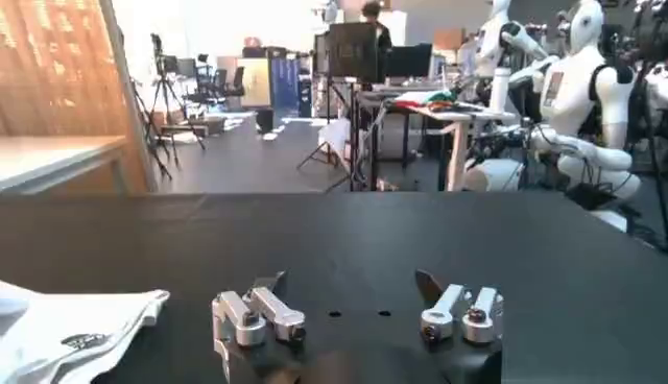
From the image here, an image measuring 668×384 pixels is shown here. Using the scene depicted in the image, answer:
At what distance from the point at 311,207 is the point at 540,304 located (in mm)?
368

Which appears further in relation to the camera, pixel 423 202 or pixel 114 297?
pixel 423 202

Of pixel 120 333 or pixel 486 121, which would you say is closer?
pixel 120 333

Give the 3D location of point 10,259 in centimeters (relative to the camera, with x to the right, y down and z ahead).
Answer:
(-43.6, 8.4, 45.0)

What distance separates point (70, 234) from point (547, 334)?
0.642 meters

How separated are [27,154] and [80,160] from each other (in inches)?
5.78

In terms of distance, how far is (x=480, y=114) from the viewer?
1.529 metres

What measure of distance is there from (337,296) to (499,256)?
0.226 meters

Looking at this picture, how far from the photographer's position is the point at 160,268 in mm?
426

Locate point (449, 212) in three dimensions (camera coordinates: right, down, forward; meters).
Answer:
(0.190, 0.026, 0.573)

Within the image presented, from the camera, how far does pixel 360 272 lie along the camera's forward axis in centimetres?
41.2

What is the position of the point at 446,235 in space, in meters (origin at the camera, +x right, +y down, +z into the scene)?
(0.161, 0.057, 0.498)

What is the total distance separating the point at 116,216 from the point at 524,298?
0.620 metres

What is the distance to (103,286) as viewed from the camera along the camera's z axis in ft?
1.287

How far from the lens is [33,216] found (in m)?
0.578

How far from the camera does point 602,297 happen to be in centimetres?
36.0

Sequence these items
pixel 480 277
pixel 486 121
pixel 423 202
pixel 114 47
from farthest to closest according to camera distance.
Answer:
pixel 486 121
pixel 114 47
pixel 423 202
pixel 480 277

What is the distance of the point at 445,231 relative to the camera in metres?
0.509

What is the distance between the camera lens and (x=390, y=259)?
44.0 cm

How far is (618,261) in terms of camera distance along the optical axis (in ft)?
1.386

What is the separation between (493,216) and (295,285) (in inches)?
13.80

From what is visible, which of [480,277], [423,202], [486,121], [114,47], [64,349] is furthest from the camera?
[486,121]

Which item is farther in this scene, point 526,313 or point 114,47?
point 114,47
